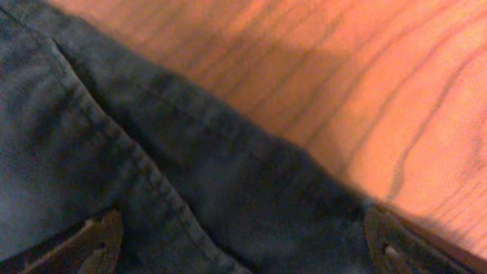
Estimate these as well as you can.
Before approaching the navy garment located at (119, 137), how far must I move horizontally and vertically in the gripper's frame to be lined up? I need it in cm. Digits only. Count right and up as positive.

-5.1, 2.8

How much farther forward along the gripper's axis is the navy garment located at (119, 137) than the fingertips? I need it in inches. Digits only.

0.8

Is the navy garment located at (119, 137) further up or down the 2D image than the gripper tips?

up

